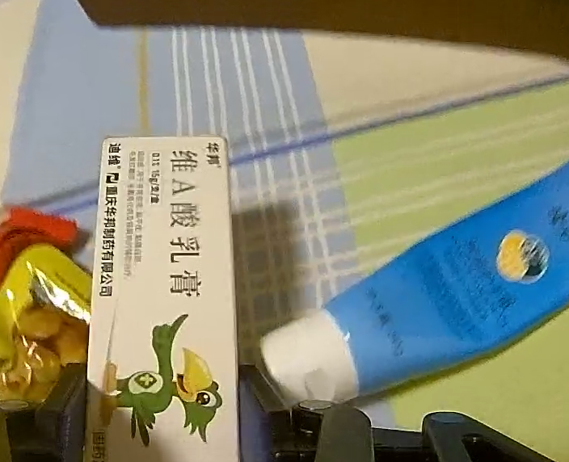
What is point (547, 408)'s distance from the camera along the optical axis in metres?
0.170

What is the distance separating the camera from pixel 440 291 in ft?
0.595

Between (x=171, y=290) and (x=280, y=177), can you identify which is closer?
(x=171, y=290)

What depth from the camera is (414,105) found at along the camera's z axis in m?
0.235

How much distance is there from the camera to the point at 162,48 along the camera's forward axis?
0.917ft

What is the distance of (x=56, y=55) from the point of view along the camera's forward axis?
296 mm

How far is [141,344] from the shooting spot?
0.134m

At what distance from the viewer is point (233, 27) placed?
0.273 meters

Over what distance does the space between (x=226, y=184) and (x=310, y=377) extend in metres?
0.058

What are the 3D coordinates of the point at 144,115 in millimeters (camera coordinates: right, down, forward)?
(-61, -52, 261)

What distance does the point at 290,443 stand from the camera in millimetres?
99

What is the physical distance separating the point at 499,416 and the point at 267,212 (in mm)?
111

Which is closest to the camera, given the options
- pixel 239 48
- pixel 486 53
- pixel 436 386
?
pixel 436 386

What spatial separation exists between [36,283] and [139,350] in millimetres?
91

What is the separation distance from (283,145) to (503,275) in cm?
10.0

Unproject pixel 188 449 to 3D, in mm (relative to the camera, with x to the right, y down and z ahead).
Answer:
(-19, 47, 123)

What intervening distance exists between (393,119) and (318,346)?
0.347ft

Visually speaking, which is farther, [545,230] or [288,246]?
[288,246]

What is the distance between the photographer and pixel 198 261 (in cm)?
14.7

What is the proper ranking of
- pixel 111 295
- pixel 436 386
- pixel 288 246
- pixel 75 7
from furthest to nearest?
pixel 75 7, pixel 288 246, pixel 436 386, pixel 111 295

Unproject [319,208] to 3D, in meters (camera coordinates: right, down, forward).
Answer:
(0.013, -0.008, 0.222)

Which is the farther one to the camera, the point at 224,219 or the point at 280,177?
the point at 280,177

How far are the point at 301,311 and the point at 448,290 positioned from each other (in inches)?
2.00
